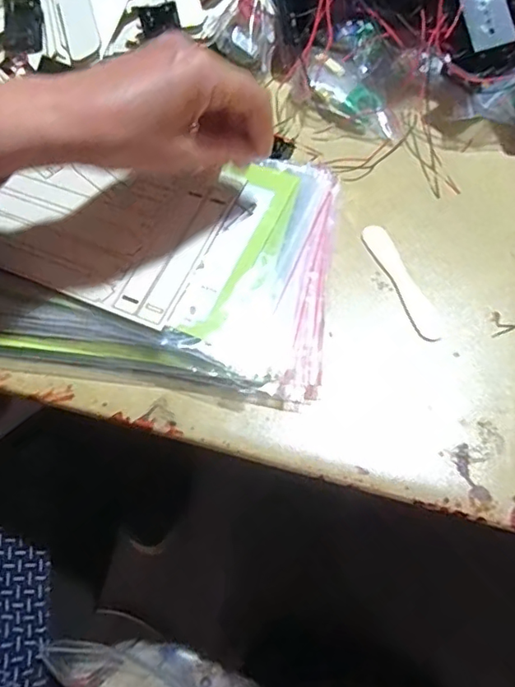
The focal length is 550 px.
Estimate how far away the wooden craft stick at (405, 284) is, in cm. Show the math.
Edges: (369, 226), (437, 342)
True size ≈ 8.9 cm
Apparent size = √((437 - 369)² + (342 - 226)²) = 134 px
Depth = focal length × true size / apparent size = 550 × 8.9 / 134 = 36.5 cm
